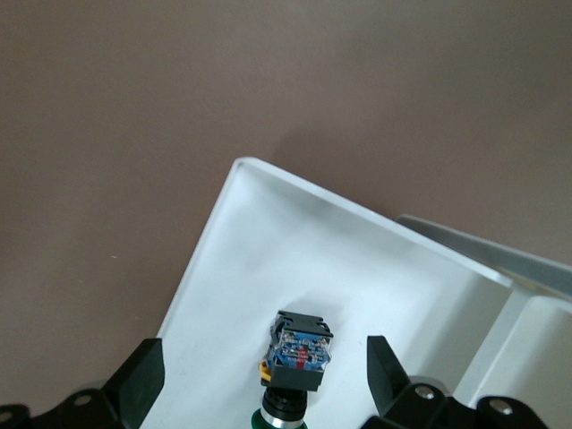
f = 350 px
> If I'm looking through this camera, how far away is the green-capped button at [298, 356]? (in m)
roughly 0.225 meters
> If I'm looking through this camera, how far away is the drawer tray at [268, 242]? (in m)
roughly 0.235 meters
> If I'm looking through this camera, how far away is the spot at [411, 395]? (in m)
roughly 0.102 meters
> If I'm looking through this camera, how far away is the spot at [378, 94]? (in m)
roughly 0.302 meters
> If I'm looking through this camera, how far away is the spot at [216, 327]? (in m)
roughly 0.238 meters
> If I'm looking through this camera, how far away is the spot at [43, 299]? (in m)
roughly 0.292 meters
